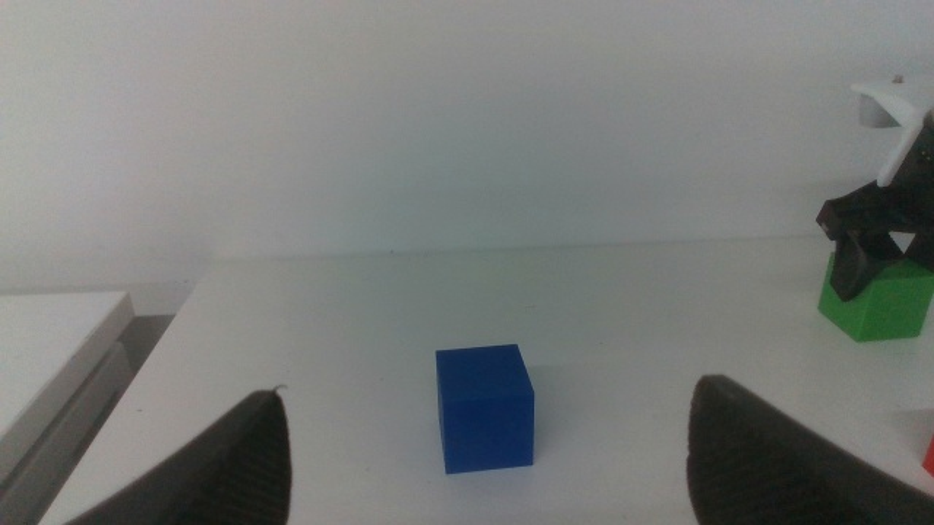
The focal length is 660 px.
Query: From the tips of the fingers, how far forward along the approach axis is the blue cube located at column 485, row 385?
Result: 20.9 cm
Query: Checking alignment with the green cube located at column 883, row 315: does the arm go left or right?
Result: Right
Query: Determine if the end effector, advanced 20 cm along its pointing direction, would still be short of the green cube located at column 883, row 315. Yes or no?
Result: Yes
